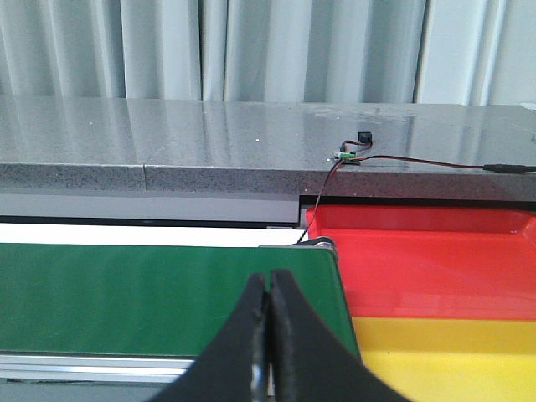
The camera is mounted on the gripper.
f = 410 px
how much left or right till im lined up with the yellow tray located at column 436, row 360 I'd say 0.146 metres to the right.
What forward advance puts the fingertips level with the yellow tray located at column 436, row 360? The yellow tray located at column 436, row 360: 0.194 metres.
how far do the fingers have to go forward to get to the red tray located at column 414, row 261 0.361 metres along the approach axis.
Determine if the red tray located at column 414, row 261 is positioned left of the end effector. No.
